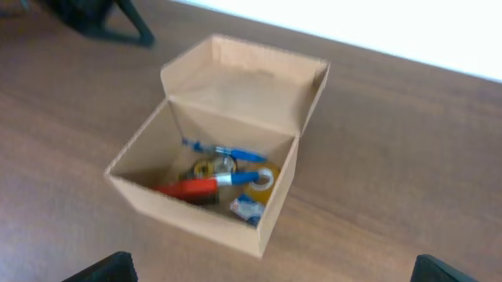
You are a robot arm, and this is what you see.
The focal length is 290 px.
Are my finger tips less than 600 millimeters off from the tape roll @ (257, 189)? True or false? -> true
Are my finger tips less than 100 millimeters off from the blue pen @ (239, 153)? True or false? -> false
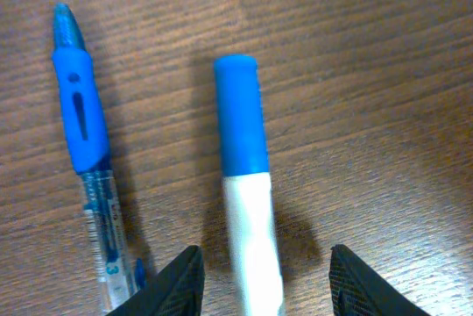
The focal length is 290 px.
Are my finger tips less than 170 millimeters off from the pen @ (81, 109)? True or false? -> true
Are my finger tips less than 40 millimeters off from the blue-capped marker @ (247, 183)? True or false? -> true
